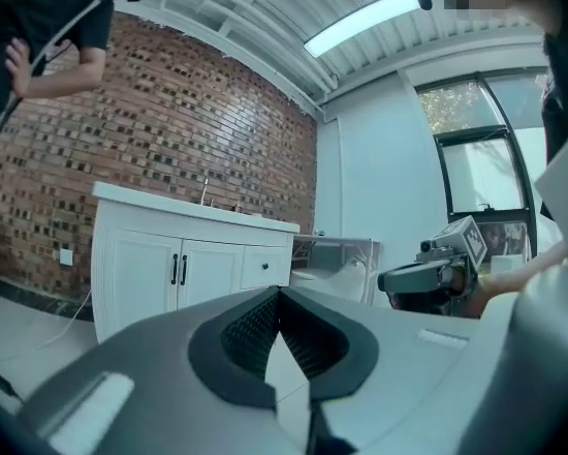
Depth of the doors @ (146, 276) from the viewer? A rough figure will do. 18 in
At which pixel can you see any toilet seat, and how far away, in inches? can't see any toilet seat
